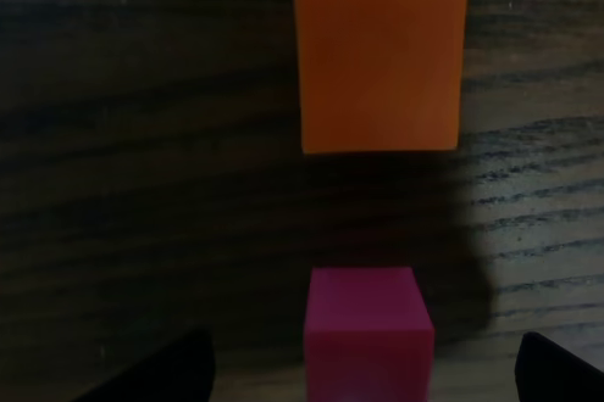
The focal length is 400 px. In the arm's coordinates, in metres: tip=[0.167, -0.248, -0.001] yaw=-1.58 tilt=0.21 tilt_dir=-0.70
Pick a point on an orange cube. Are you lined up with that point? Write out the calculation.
Orange cube: at (378, 70)
Going straight down, the gripper lands at: (360, 356)
Error right in the picture ≈ 0.002 m
Error up in the picture ≈ 0.065 m
Picture right, in the arm's axes = (cos(yaw), sin(yaw)) = (cos(-1.58), sin(-1.58)) = (-0.009, -1.000)
Picture up, in the arm's axes = (-sin(yaw), cos(yaw)) = (1.000, -0.009)
Move = error right × picture right + error up × picture up = 0.002 × (-0.009, -1.000) + 0.065 × (1.000, -0.009) = (0.065, -0.003) m
Target = tip + move = (0.167, -0.248) + (0.065, -0.003) = (0.232, -0.251) m
Length of the move = √(0.065² + (-0.003)²) = 0.065 m
Lined up (within 0.02 m)? 0.065 ≥ 0.02, so no
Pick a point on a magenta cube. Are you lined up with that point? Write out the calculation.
Magenta cube: at (367, 344)
Going straight down, the gripper lands at: (360, 356)
Error right in the picture ≈ 0.000 m
Error up in the picture ≈ 0.015 m
Picture right, in the arm's axes = (cos(yaw), sin(yaw)) = (cos(-1.58), sin(-1.58)) = (-0.009, -1.000)
Picture up, in the arm's axes = (-sin(yaw), cos(yaw)) = (1.000, -0.009)
Move = error right × picture right + error up × picture up = 0.000 × (-0.009, -1.000) + 0.015 × (1.000, -0.009) = (0.015, 0.000) m
Target = tip + move = (0.167, -0.248) + (0.015, 0.000) = (0.182, -0.248) m
Length of the move = √(0.015² + 0.000²) = 0.015 m
Lined up (within 0.02 m)? 0.015 < 0.02, so yes
